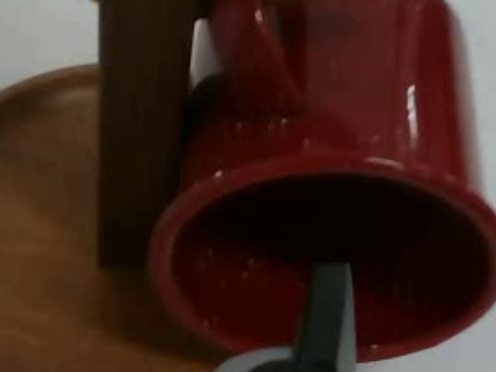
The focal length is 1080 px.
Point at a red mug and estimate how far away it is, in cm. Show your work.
Location: (333, 151)
Edge pixels: (193, 127), (477, 185)
Apparent span = √((477 − 193)² + (185 − 127)²) = 290 px
Physical span ≈ 7.8 cm
Depth = focal length × physical span / apparent span = 1080 × 7.8 / 290 = 29.0 cm
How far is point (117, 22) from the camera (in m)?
0.262
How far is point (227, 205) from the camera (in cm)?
34.1
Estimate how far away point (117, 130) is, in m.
0.296
